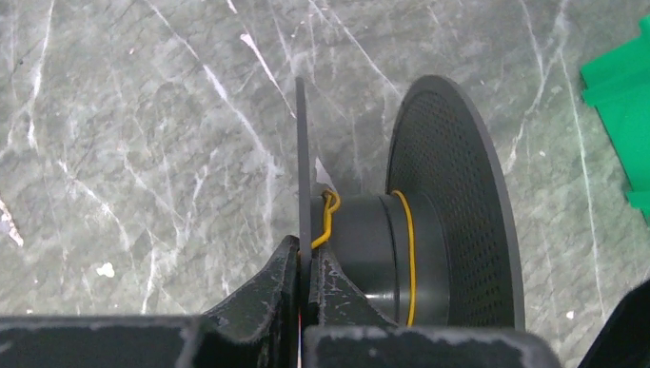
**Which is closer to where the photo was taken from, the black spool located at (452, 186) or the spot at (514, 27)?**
the black spool located at (452, 186)

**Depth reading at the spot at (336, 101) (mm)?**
325 millimetres

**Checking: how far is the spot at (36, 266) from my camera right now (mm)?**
304 millimetres

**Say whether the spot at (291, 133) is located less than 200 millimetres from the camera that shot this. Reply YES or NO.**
NO

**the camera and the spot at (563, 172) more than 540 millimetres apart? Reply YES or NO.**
NO

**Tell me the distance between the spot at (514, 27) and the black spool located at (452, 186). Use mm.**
241 millimetres

